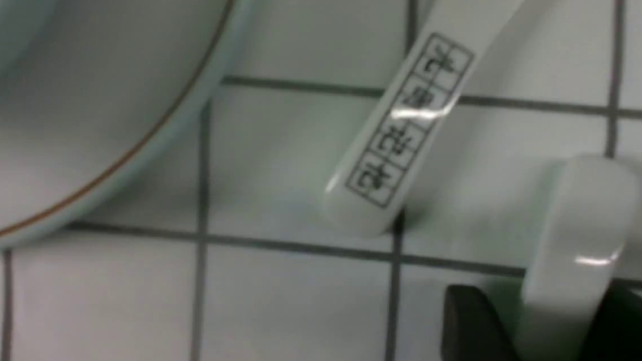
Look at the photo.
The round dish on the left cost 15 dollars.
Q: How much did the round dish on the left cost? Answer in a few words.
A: 15 dollars
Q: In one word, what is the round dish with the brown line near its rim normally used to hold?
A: Food
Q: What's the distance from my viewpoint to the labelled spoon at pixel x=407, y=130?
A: About 11.3 centimeters.
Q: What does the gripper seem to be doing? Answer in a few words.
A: Picking up a white utensil
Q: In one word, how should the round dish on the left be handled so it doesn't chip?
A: Gently
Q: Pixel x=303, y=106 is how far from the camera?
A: About 12.3 centimeters.
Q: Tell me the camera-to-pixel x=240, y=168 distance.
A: About 12.5 centimeters.
